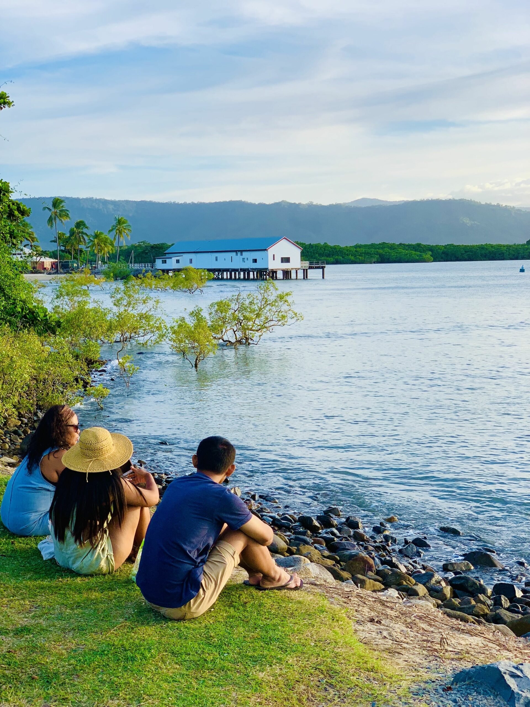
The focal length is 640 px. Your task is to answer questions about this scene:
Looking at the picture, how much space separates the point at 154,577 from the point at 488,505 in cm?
819

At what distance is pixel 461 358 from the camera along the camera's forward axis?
94.7 feet

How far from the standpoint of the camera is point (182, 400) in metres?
20.2

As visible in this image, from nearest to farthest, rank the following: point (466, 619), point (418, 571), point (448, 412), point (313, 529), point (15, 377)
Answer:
point (466, 619)
point (418, 571)
point (313, 529)
point (15, 377)
point (448, 412)

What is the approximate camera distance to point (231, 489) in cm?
1128

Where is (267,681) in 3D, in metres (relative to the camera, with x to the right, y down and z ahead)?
(0.02, 1.94, 3.76)

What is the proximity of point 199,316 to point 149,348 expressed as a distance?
807 cm

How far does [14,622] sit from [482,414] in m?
15.5

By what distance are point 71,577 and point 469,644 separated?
3143mm

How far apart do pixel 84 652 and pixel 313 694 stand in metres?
1.47

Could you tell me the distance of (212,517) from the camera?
13.9 ft

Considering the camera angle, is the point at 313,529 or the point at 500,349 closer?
the point at 313,529

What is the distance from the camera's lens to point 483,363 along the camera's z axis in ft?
89.4

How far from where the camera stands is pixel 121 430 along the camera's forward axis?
16016 mm

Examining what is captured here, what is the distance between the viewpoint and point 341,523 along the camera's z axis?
392 inches

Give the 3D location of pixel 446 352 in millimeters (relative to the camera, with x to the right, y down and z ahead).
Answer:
(8905, -47, 31234)

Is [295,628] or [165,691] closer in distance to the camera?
[165,691]

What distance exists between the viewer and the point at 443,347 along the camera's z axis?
109 feet

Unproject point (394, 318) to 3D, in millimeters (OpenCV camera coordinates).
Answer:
(10258, -2780, 50281)

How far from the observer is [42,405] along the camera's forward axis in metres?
16.0

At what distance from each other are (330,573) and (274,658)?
3.10m

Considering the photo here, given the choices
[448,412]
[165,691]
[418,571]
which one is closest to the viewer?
[165,691]

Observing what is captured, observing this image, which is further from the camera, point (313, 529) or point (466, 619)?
point (313, 529)
